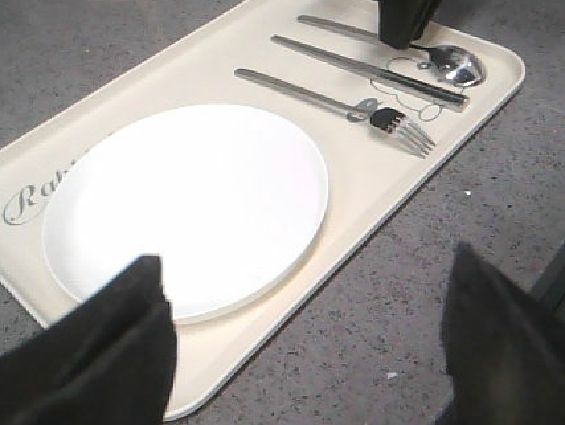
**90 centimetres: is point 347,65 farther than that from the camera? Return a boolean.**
false

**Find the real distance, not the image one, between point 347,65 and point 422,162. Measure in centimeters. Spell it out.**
thirteen centimetres

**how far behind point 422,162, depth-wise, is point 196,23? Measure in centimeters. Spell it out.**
seventeen centimetres

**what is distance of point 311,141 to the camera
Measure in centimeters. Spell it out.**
forty-four centimetres

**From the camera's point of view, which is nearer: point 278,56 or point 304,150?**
point 304,150

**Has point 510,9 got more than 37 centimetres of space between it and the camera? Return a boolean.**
true

